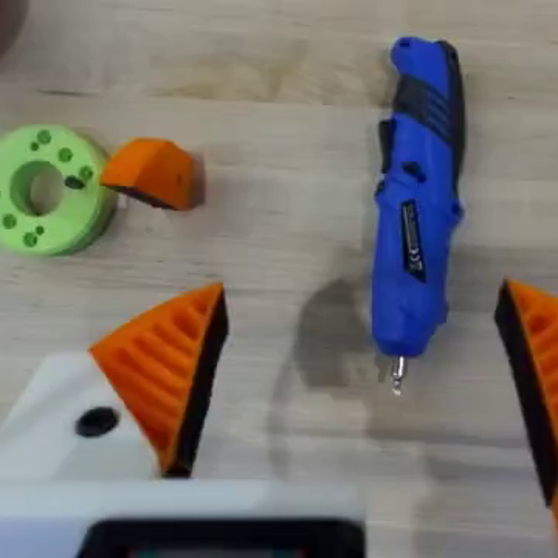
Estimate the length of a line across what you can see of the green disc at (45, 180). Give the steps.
True size ≈ 8.8 cm
Endpoints: (45, 124), (45, 254)
Apparent size = 254 - 124 = 130 px
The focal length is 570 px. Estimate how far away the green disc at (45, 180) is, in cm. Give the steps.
Distance from the camera = focal length * true size / apparent size = 570 * 8.8 / 130 = 38.6 cm
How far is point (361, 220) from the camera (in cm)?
39.0
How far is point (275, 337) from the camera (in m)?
0.388
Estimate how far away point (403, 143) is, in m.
0.356
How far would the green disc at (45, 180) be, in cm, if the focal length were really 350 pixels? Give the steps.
Distance from the camera = focal length * true size / apparent size = 350 * 8.8 / 130 = 23.7 cm
